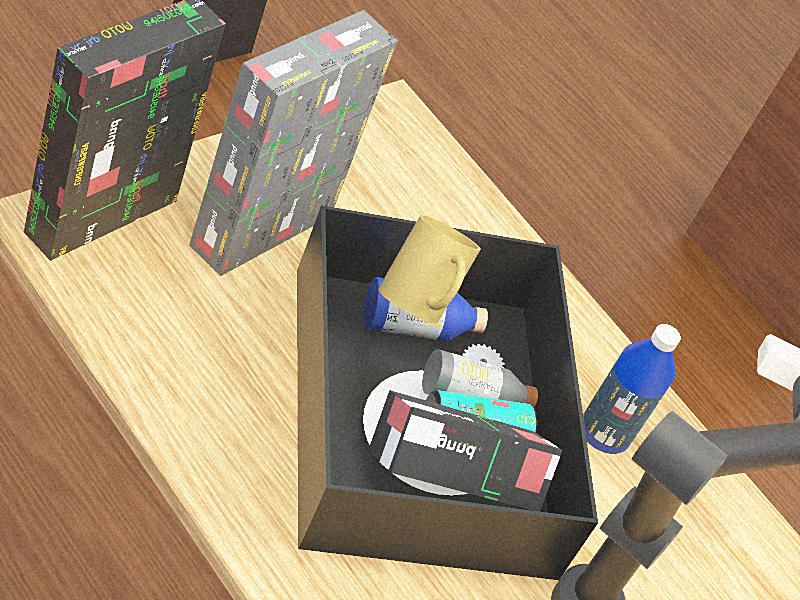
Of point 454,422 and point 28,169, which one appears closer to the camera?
point 454,422

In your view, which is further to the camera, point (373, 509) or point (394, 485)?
point (394, 485)

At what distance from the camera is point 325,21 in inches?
149.47

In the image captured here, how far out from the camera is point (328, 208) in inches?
77.98

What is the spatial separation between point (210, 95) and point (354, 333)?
63.63 inches

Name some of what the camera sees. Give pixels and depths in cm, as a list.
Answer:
- bottle (474, 379): 192.7 cm

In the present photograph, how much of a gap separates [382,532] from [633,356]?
367 millimetres

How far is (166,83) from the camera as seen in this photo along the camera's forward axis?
1870 mm

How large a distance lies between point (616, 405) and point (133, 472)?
1169 mm

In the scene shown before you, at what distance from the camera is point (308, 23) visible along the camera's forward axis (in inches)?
148.62

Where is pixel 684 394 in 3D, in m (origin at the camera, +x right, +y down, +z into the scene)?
(0.571, 0.190, 3.371)

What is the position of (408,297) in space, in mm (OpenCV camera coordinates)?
(10, -3, 1921)

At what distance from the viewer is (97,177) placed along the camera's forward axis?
1.91 meters

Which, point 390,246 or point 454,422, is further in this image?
point 390,246

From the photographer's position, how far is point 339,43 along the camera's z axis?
1.89 meters

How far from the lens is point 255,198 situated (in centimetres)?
194.3

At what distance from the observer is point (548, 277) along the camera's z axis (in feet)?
6.75

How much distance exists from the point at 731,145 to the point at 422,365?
209.8cm
